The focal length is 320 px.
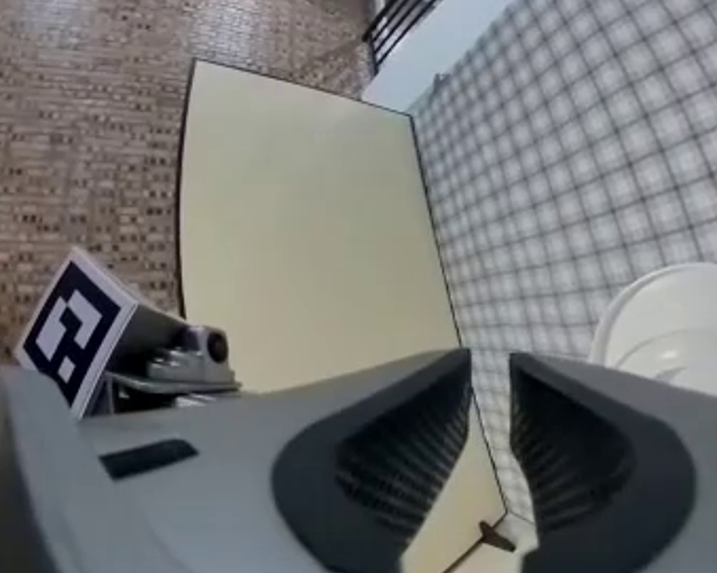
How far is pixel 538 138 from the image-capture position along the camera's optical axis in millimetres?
654

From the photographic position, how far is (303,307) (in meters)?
0.983

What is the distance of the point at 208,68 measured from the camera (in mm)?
877

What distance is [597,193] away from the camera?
0.536m

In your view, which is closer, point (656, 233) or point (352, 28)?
point (656, 233)

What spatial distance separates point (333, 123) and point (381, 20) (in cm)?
245.4

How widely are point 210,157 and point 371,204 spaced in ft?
1.743

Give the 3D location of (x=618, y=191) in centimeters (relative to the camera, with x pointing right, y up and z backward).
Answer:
(52.7, 17.6, -48.7)

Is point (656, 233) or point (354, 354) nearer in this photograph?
point (656, 233)

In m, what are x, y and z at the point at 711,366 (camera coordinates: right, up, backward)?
(0.413, -0.141, -0.247)

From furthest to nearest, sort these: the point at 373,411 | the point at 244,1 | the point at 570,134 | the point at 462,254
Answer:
the point at 244,1, the point at 462,254, the point at 570,134, the point at 373,411

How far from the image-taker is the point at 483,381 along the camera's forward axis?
3.708 ft

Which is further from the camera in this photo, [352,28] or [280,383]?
[352,28]

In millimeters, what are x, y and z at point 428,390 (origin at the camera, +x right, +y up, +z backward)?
(18, -30, -91)

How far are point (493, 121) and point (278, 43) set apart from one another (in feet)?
8.035

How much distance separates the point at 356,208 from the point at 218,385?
0.936m

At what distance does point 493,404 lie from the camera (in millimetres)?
1093

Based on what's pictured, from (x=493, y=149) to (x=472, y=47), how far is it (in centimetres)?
37.9

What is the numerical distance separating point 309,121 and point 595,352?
1.056 m

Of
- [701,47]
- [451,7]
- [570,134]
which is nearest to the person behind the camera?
[701,47]

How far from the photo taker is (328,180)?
3.454 feet

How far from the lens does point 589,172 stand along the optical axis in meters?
0.542

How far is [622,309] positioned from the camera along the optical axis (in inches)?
15.78
